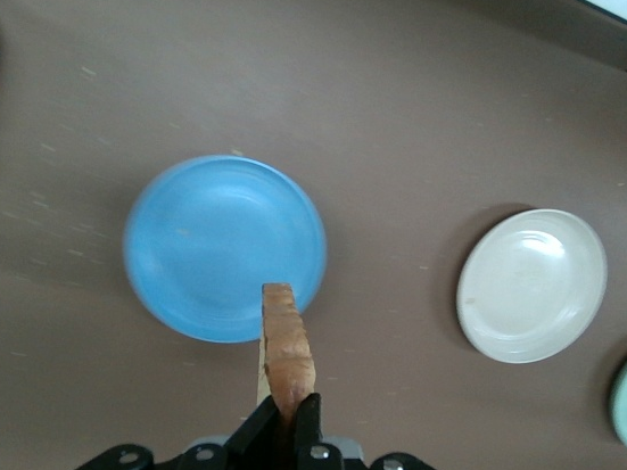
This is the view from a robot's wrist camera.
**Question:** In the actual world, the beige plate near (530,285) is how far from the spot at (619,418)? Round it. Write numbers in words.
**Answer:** twenty-seven centimetres

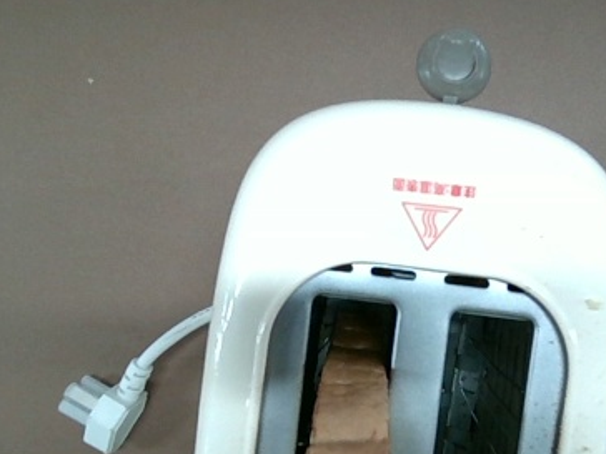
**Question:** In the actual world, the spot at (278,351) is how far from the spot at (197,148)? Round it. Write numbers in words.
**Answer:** nineteen centimetres

